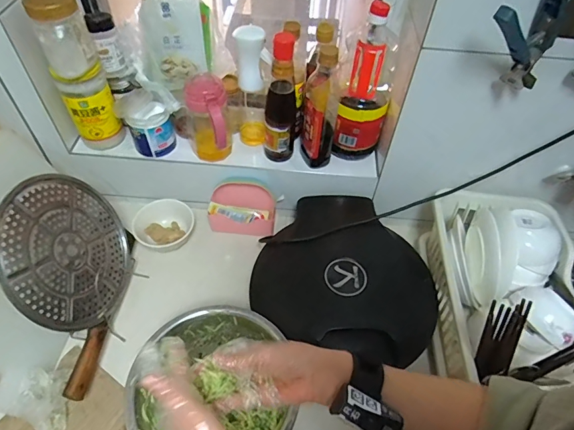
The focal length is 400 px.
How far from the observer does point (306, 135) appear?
30.95 inches

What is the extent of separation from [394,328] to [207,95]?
509mm

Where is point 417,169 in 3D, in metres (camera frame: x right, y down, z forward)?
(0.271, -0.095, 0.825)

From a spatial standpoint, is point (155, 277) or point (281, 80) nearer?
point (281, 80)

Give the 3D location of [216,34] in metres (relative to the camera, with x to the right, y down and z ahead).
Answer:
(-0.130, -0.335, 0.744)

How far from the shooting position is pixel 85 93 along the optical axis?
73.8cm

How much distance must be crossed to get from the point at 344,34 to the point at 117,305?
64.5 centimetres

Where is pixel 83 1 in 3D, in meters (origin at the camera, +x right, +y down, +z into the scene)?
(-0.392, -0.413, 0.776)

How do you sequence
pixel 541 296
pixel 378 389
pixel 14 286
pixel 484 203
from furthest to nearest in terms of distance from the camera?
pixel 484 203, pixel 541 296, pixel 14 286, pixel 378 389

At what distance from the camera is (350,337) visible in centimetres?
63.1

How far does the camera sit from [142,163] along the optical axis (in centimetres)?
83.7

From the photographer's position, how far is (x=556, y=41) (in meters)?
0.57

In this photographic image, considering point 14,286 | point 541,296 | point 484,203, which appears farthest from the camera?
point 484,203

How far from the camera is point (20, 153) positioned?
0.71 m

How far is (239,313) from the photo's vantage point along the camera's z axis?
2.176 ft

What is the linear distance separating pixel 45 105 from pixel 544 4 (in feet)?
2.75

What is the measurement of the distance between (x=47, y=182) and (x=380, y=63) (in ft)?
1.96

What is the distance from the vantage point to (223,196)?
2.773 ft

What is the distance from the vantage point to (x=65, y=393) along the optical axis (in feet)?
2.00

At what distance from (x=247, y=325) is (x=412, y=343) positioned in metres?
0.27

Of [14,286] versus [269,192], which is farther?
[269,192]

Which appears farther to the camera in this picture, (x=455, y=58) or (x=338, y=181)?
(x=338, y=181)

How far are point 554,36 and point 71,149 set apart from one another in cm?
87.1
